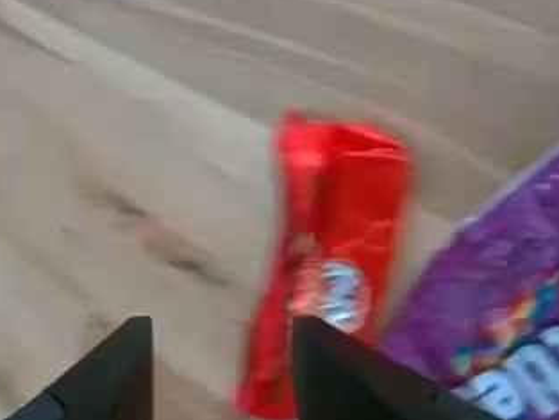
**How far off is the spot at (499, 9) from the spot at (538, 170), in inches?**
1.5 in.

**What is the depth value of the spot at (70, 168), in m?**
0.219 m.

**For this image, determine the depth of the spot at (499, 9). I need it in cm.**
14.3 cm.

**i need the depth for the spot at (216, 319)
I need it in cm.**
20.0 cm.

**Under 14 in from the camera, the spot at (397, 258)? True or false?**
True.

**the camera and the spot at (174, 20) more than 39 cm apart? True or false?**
False.

